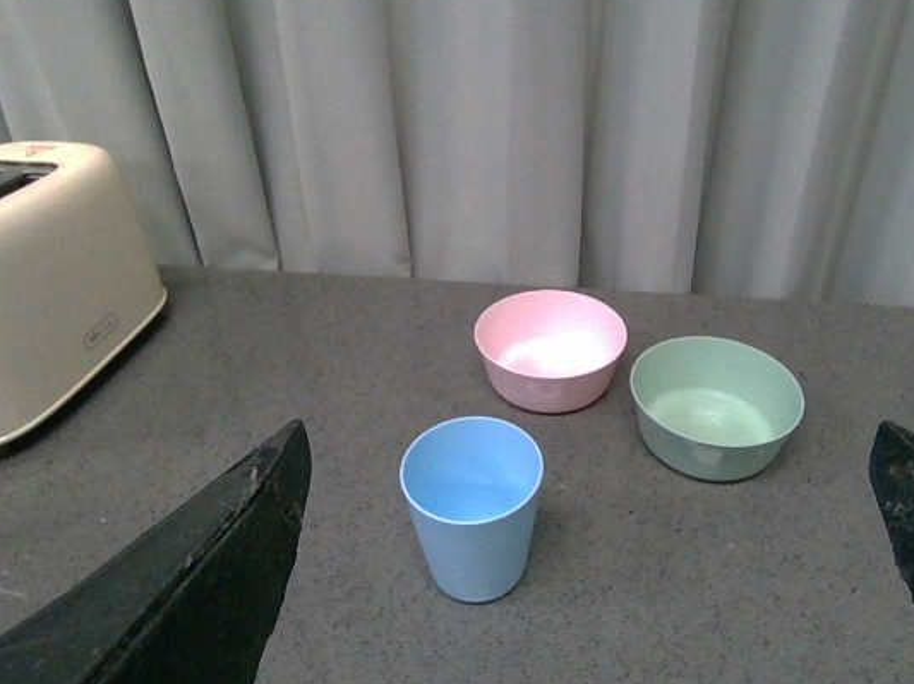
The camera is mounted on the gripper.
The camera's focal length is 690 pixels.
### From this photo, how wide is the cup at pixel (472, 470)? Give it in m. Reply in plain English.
The span of the cup at pixel (472, 470) from edge to edge is 0.071 m.

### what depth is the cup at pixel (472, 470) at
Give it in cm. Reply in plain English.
From the viewpoint of this photo, the cup at pixel (472, 470) is 40.9 cm away.

